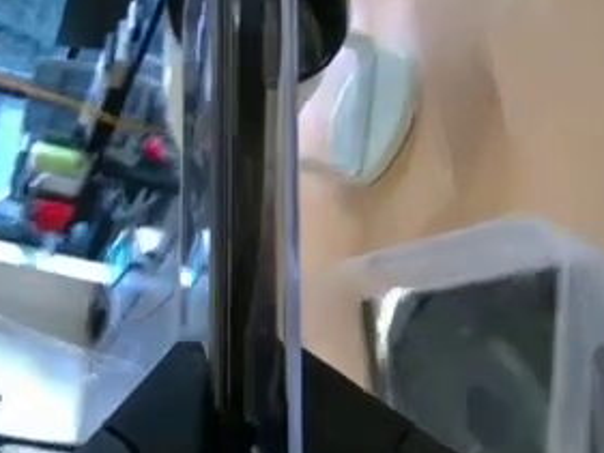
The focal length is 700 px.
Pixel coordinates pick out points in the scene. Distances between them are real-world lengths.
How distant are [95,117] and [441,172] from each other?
214.0 cm

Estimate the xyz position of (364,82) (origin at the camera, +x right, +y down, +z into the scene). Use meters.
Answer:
(0.043, -0.105, 0.533)

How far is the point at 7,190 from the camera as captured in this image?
410.8cm

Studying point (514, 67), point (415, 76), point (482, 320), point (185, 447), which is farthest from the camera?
point (415, 76)

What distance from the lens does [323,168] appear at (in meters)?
0.553

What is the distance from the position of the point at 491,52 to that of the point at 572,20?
0.059 metres

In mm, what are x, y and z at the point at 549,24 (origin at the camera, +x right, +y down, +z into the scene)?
(126, -106, 401)

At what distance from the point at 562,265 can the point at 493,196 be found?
0.151 m

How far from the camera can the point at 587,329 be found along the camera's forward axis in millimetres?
248

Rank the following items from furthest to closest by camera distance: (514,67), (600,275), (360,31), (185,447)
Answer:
(360,31)
(514,67)
(600,275)
(185,447)

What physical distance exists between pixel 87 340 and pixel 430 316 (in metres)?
4.558

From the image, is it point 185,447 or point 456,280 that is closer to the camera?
point 185,447

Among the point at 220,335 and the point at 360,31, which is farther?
the point at 360,31

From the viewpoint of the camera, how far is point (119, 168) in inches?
129.67

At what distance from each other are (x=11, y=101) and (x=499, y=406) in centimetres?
382.6

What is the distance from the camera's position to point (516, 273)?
0.994 feet

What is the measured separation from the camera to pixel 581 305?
251 mm

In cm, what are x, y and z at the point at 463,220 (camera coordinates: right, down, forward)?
(8.9, -0.3, 42.3)

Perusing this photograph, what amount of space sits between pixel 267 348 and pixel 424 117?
0.420 m

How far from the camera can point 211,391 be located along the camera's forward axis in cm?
8.3

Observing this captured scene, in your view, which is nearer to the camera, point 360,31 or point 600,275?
point 600,275

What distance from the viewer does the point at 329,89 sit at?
23.82 inches

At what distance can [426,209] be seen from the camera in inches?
18.02
